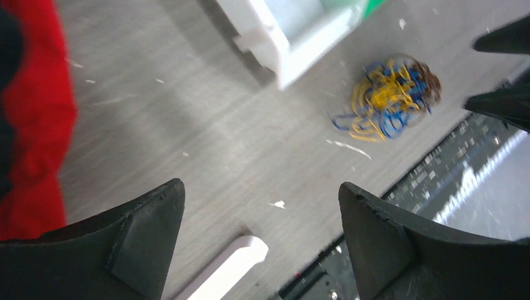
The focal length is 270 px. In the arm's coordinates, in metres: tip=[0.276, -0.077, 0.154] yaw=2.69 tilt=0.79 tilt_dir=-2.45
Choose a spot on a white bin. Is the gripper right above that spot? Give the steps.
White bin: pixel (289, 29)
Where the gripper would land: (209, 148)
Error right in the image: about 0.088 m
Error up in the image: about 0.123 m
Image right, in the arm's axes = (cos(yaw), sin(yaw)) = (cos(2.69), sin(2.69)) = (-0.900, 0.436)
Image up, in the arm's axes = (-sin(yaw), cos(yaw)) = (-0.436, -0.900)
Move = error right * image right + error up * image up = 0.088 * (-0.900, 0.436) + 0.123 * (-0.436, -0.900) = (-0.133, -0.072) m
Target = tip + move = (0.276, -0.077) + (-0.133, -0.072) = (0.143, -0.149) m
Distance to move = sqrt((-0.133)^2 + (-0.072)^2) = 0.151 m
Lined up (within 0.02 m)? 0.151 >= 0.02, so no
